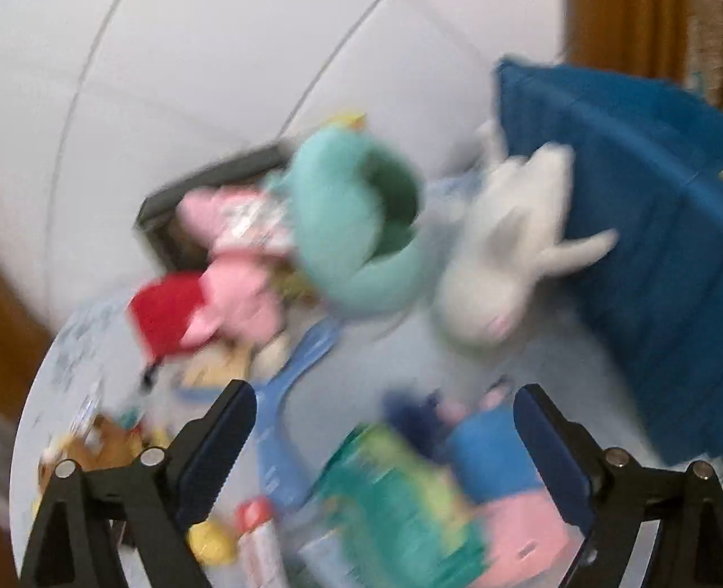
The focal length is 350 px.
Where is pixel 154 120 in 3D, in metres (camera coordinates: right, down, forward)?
(-0.369, -0.300, 0.472)

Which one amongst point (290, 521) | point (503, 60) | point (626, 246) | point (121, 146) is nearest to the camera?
point (626, 246)

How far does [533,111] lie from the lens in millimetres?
340

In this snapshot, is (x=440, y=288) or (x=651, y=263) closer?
(x=651, y=263)

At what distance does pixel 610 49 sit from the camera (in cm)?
46.9

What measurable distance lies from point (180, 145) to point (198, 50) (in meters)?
0.17

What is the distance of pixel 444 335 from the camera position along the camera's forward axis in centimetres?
43.9

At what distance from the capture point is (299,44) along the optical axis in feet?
1.54

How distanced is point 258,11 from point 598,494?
65.5 cm

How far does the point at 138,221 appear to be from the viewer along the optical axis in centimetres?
45.4

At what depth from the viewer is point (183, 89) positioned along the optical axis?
45.6 centimetres

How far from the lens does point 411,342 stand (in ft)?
1.45

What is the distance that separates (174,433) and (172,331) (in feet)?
0.52

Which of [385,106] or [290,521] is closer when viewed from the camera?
[290,521]

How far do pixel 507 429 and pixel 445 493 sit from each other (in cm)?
9.1

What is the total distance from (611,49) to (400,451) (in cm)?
88.0

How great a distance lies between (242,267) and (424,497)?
30.8 centimetres

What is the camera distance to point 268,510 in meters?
0.30

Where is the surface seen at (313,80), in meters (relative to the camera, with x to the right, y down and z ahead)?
(-0.090, -0.375, 0.523)

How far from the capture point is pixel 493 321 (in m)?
0.34

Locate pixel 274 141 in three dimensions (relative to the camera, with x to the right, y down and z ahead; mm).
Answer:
(-164, -280, 579)

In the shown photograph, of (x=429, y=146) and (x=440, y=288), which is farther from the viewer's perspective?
(x=429, y=146)

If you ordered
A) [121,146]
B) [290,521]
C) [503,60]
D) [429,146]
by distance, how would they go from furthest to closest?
[429,146] → [121,146] → [503,60] → [290,521]
